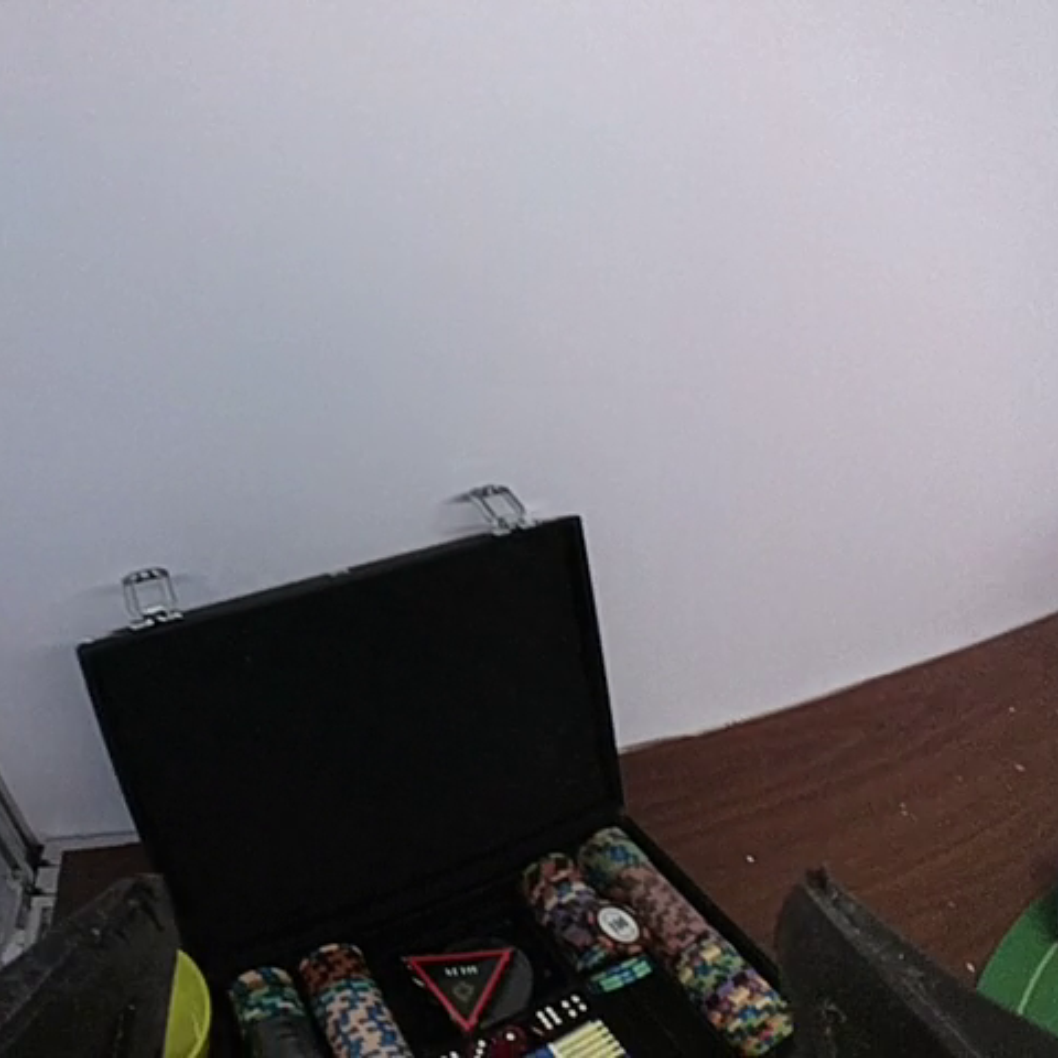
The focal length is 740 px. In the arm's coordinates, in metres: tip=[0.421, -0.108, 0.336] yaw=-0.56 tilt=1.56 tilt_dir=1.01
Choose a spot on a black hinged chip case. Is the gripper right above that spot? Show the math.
Black hinged chip case: pixel (347, 750)
Where the gripper would land: below the image
Error right in the image ≈ -0.081 m
Error up in the image ≈ 0.251 m
Image right, in the arm's axes = (cos(yaw), sin(yaw)) = (cos(-0.56), sin(-0.56)) = (0.847, -0.531)
Image up, in the arm's axes = (-sin(yaw), cos(yaw)) = (0.531, 0.847)
Move = error right × image right + error up × image up = -0.081 × (0.847, -0.531) + 0.251 × (0.531, 0.847) = (0.065, 0.256) m
New position = tip + move = (0.421, -0.108) + (0.065, 0.256) = (0.486, 0.148) m
Distance to move = √(0.065² + 0.256²) = 0.264 m
Lined up (within 0.02 m)? 0.264 ≥ 0.02, so no
